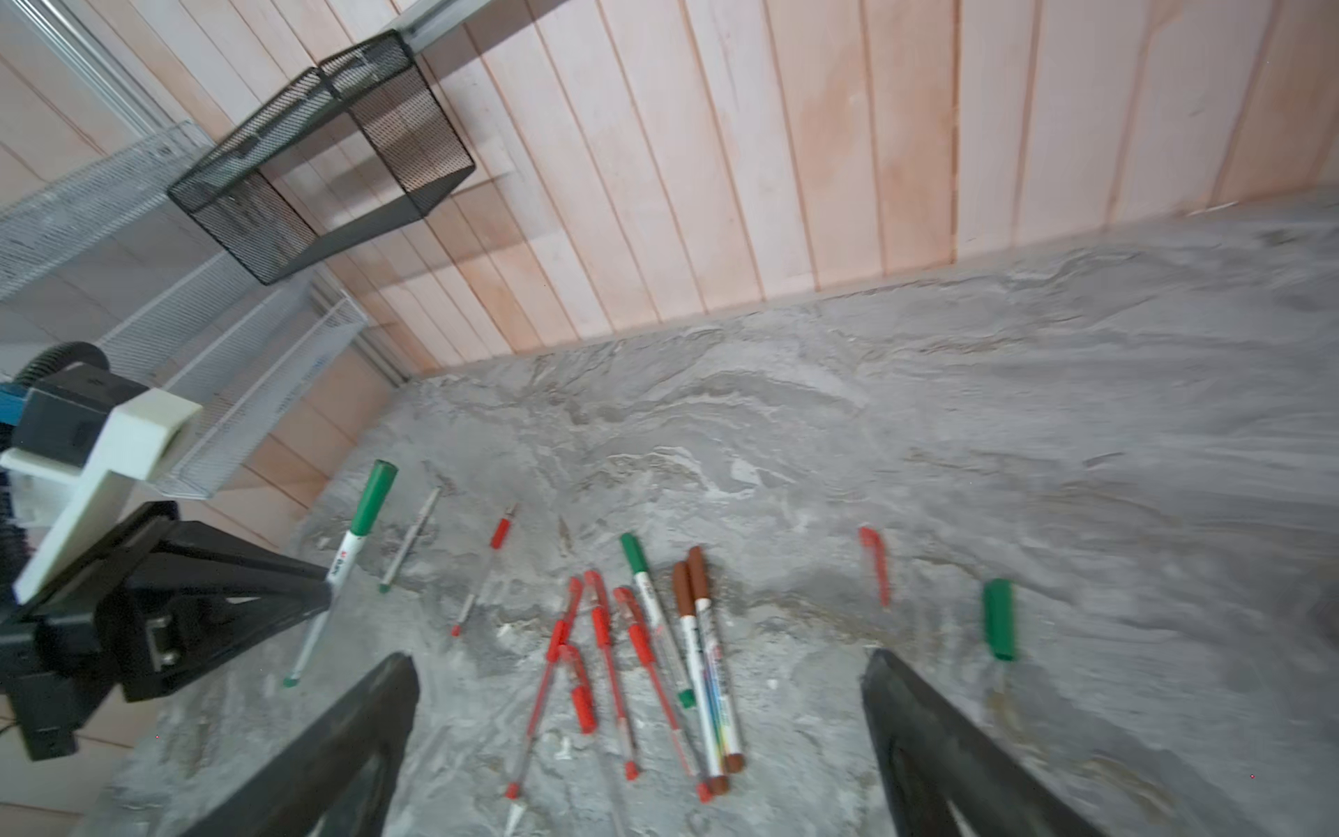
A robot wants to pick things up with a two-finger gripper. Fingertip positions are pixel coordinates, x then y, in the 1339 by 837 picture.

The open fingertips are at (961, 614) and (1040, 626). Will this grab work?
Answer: Yes

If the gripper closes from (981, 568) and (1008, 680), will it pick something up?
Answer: Yes

